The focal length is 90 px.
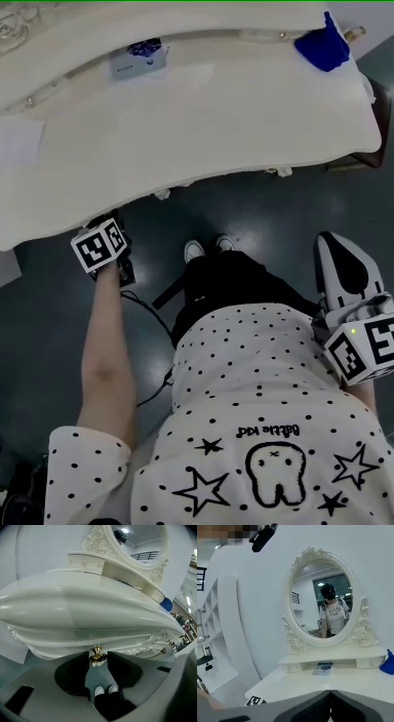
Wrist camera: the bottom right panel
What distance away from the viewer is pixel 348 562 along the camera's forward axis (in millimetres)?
503

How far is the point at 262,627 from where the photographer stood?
3.150ft

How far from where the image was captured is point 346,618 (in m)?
0.535

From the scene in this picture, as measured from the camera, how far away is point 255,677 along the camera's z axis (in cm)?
110.1

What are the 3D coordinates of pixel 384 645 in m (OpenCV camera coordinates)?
(0.550, 0.118, 0.390)

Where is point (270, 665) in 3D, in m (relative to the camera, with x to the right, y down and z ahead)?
(-0.296, 0.441, 0.976)

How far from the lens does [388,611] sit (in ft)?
1.246

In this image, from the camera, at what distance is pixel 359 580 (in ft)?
1.548

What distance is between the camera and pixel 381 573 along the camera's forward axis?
399 millimetres

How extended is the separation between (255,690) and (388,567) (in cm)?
119.0

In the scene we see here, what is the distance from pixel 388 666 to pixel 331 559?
73.7 cm

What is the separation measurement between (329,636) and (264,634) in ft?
2.140

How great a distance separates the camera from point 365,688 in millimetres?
244

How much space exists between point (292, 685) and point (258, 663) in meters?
0.757

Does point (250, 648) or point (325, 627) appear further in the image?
point (250, 648)

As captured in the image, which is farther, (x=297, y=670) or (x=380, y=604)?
(x=297, y=670)

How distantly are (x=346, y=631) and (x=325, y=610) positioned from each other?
0.201 meters

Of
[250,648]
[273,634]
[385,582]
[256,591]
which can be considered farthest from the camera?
[250,648]

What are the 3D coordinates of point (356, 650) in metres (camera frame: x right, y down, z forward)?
(0.368, 0.158, 0.458)

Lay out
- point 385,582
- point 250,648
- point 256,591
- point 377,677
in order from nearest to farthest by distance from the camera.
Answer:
point 377,677 < point 385,582 < point 256,591 < point 250,648

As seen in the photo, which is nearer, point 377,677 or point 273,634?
point 377,677

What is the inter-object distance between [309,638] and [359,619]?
1.202 ft

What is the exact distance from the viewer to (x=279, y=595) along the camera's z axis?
0.813 m
